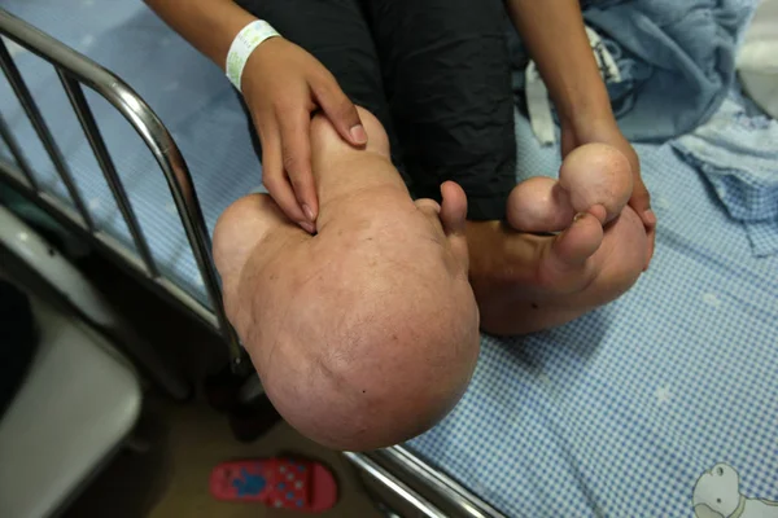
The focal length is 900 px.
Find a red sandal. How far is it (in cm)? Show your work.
Location: (276, 483)
Endpoints: (210, 478), (336, 488)
Size in pixels = √((336 - 210)² + (488 - 478)²) = 126 px
Real size ≈ 23.0 cm
Depth = focal length · real size / size in pixels = 900 · 23.0 / 126 = 164.3 cm
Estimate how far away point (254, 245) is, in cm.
99.4
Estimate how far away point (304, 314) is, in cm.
88.1
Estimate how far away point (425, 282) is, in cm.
88.1
